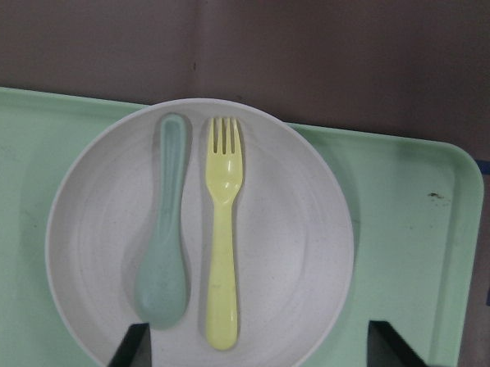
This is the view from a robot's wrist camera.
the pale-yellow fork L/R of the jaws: Left
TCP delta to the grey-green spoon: Left: 0.056 metres / up: 0.014 metres / forward: 0.104 metres
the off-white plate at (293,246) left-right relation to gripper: Right
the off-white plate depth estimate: 0.272 metres
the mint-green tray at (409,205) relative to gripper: Right: 0.118 metres / up: 0.040 metres / forward: 0.123 metres
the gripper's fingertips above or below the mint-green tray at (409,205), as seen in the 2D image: Below
